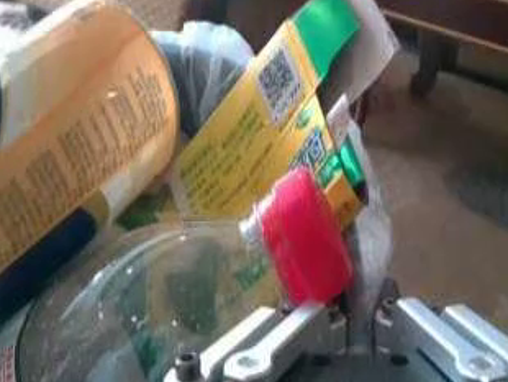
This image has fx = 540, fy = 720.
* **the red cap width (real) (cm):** 2
